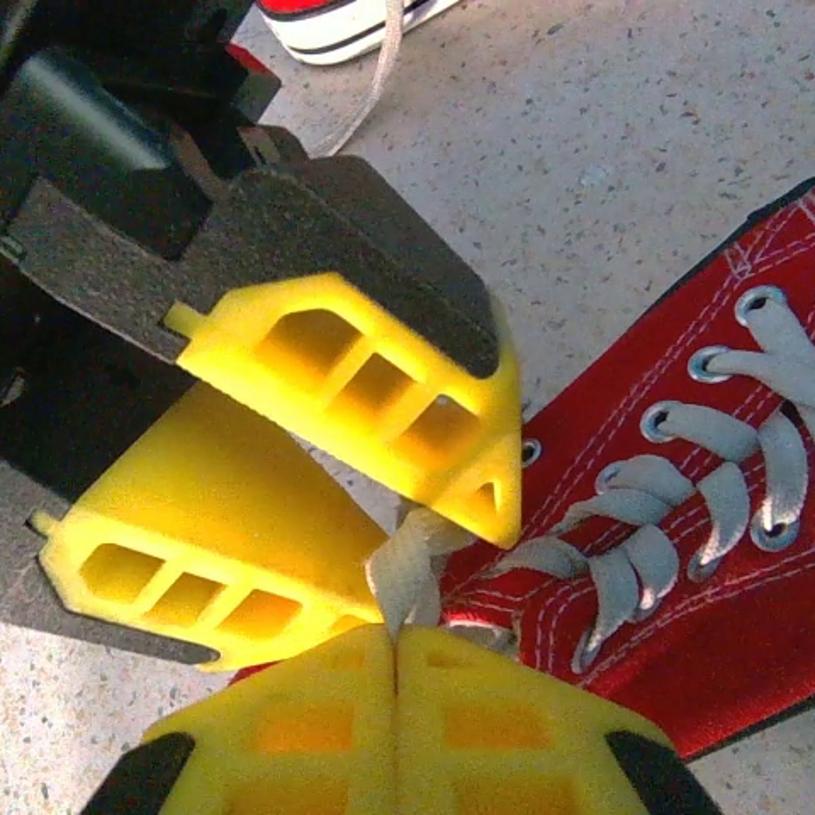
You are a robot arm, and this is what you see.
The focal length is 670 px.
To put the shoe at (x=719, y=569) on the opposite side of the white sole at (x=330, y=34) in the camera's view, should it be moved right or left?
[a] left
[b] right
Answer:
a
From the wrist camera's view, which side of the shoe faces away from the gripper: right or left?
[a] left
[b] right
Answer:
b
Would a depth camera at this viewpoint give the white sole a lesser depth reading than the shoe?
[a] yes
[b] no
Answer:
b
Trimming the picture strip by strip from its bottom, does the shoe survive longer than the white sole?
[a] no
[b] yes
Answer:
a
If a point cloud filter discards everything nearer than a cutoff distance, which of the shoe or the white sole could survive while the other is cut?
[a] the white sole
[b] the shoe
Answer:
a
